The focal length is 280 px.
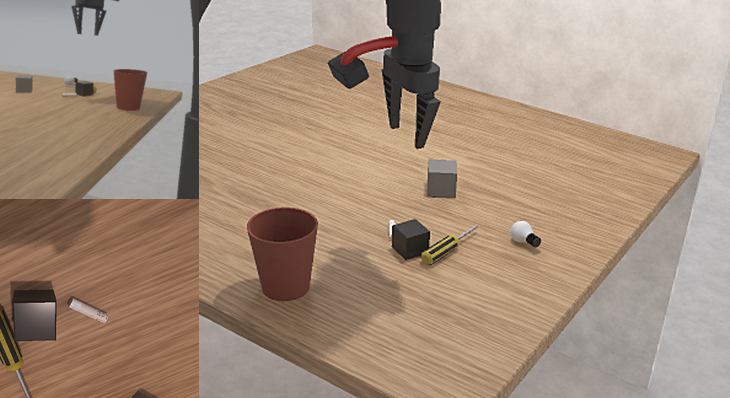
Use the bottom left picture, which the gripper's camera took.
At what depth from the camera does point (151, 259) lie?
12.19 inches

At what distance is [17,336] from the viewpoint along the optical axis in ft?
0.845

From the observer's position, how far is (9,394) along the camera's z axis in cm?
31.9

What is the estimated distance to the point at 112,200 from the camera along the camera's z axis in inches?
11.16

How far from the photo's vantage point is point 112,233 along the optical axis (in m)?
0.292

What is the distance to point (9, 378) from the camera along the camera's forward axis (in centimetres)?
31.3

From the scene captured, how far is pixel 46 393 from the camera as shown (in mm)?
330

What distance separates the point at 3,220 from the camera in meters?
0.264
